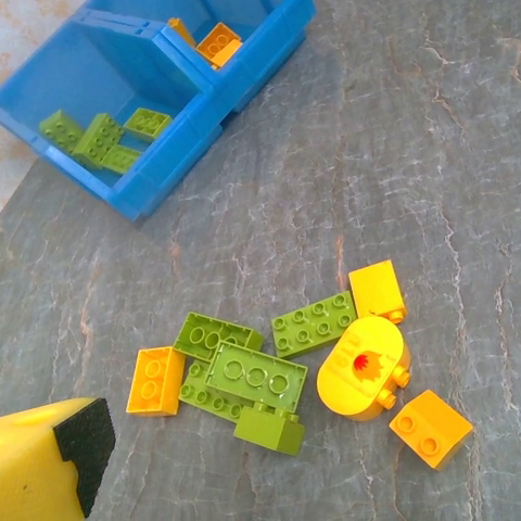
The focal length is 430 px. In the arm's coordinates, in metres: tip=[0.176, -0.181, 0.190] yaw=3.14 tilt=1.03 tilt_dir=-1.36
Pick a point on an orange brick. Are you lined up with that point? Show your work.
Orange brick: pixel (428, 423)
Where the gripper would land if lowered straight down: (432, 477)
Gap right in the image ≈ 0.005 m
Gap up in the image ≈ 0.024 m
Image right, in the arm's axes = (cos(yaw), sin(yaw)) = (cos(3.14), sin(3.14)) = (-1.000, 0.002)
Image up, in the arm's axes = (-sin(yaw), cos(yaw)) = (-0.002, -1.000)
Move = gap right · image right + gap up · image up = 0.005 · (-1.000, 0.002) + 0.024 · (-0.002, -1.000) = (-0.005, -0.024) m
Goal = tip + move = (0.176, -0.181) + (-0.005, -0.024) = (0.171, -0.205) m
Length of the move = √((-0.005)² + (-0.024)²) = 0.025 m
Lined up (within 0.02 m)? 0.025 ≥ 0.02, so no
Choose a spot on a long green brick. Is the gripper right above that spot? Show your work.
Long green brick: pixel (309, 328)
Where the gripper would land if lowered straight down: (432, 477)
Gap right in the image ≈ -0.071 m
Gap up in the image ≈ 0.098 m
Image right, in the arm's axes = (cos(yaw), sin(yaw)) = (cos(3.14), sin(3.14)) = (-1.000, 0.002)
Image up, in the arm's axes = (-sin(yaw), cos(yaw)) = (-0.002, -1.000)
Move = gap right · image right + gap up · image up = -0.071 · (-1.000, 0.002) + 0.098 · (-0.002, -1.000) = (0.071, -0.098) m
Goal = tip + move = (0.176, -0.181) + (0.071, -0.098) = (0.247, -0.279) m
Length of the move = √(0.071² + (-0.098)²) = 0.121 m
Lined up (within 0.02 m)? 0.121 ≥ 0.02, so no
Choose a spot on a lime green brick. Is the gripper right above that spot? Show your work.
Lime green brick: pixel (278, 431)
Where the gripper would land if lowered straight down: (432, 477)
Gap right in the image ≈ -0.083 m
Gap up in the image ≈ 0.026 m
Image right, in the arm's axes = (cos(yaw), sin(yaw)) = (cos(3.14), sin(3.14)) = (-1.000, 0.002)
Image up, in the arm's axes = (-sin(yaw), cos(yaw)) = (-0.002, -1.000)
Move = gap right · image right + gap up · image up = -0.083 · (-1.000, 0.002) + 0.026 · (-0.002, -1.000) = (0.083, -0.026) m
Goal = tip + move = (0.176, -0.181) + (0.083, -0.026) = (0.259, -0.207) m
Length of the move = √(0.083² + (-0.026)²) = 0.087 m
Lined up (within 0.02 m)? 0.087 ≥ 0.02, so no
